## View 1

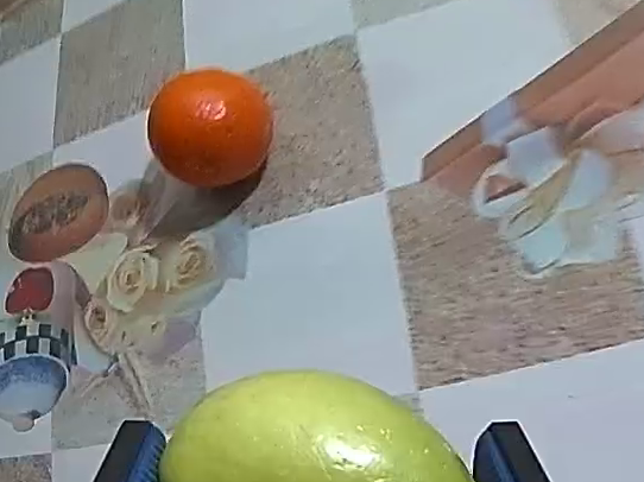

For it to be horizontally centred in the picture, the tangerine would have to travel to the right.
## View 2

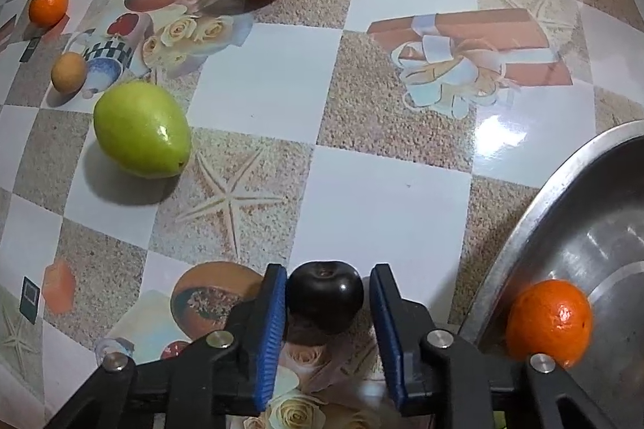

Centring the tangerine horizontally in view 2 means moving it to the left.
